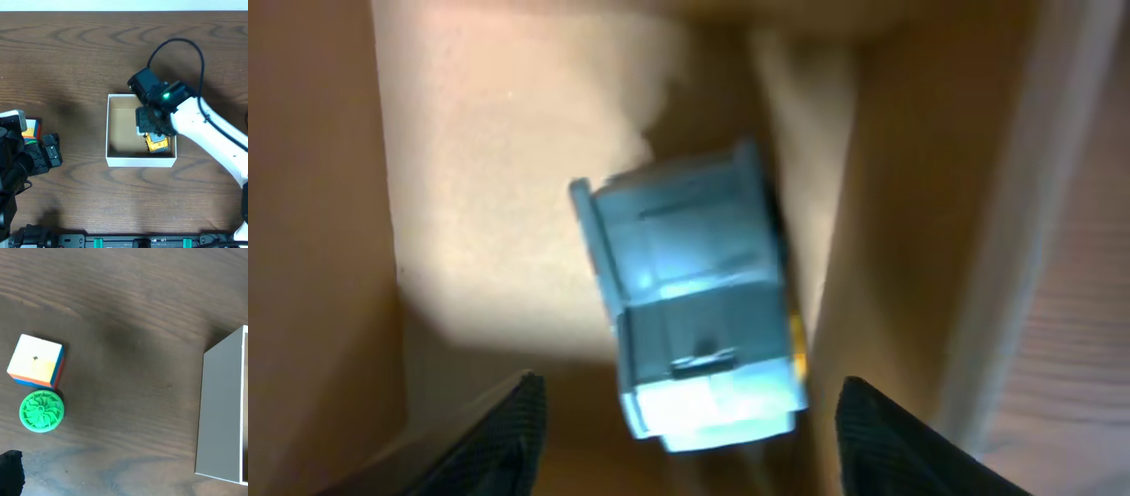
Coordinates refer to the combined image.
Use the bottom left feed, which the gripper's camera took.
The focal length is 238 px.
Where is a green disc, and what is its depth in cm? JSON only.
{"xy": [41, 411], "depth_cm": 28.4}
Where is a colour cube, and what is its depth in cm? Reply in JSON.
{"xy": [37, 361], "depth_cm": 27.5}
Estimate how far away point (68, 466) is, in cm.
30.0
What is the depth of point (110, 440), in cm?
32.0
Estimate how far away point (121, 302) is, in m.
0.379
